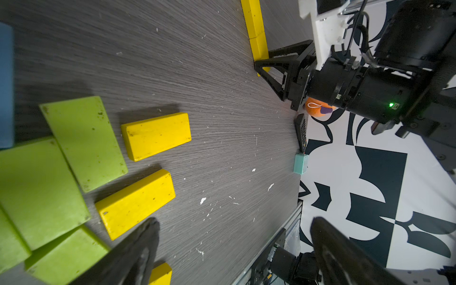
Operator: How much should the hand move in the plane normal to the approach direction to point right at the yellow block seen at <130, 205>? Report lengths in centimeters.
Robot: Left: 8.8 centimeters; down: 2.4 centimeters.
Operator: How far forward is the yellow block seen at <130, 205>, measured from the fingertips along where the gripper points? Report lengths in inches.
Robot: Approximately 1.4 inches.
